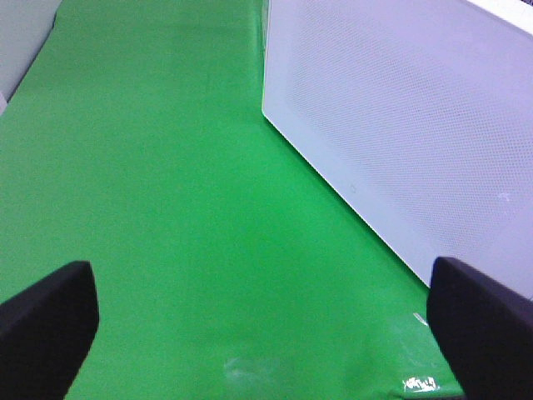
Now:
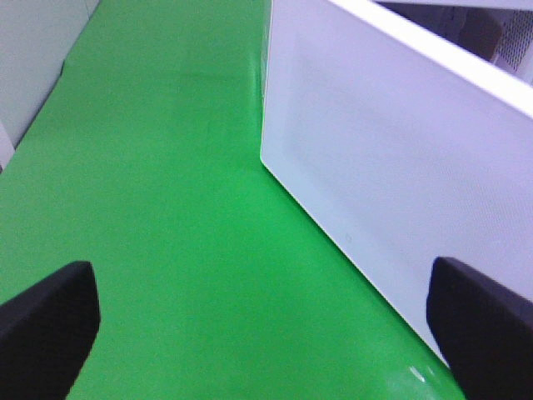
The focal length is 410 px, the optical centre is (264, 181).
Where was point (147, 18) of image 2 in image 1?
out of view
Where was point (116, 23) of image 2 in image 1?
out of view
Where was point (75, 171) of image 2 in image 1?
[71, 124]
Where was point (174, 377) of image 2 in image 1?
[177, 322]
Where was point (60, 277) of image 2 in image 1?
on the gripper
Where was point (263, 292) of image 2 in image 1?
[265, 242]
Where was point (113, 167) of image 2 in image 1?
[110, 120]
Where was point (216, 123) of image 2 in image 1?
[215, 76]
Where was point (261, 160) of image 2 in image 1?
[262, 113]
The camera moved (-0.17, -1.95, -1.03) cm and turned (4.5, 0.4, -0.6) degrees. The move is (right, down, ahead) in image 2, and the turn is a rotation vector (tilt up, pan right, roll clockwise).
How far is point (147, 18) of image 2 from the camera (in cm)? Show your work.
Match in image 1: out of view, so can't triangulate
Depth ≈ 84.0 cm
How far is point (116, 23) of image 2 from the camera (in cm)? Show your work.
Match in image 1: out of view, so can't triangulate
Depth ≈ 81.6 cm
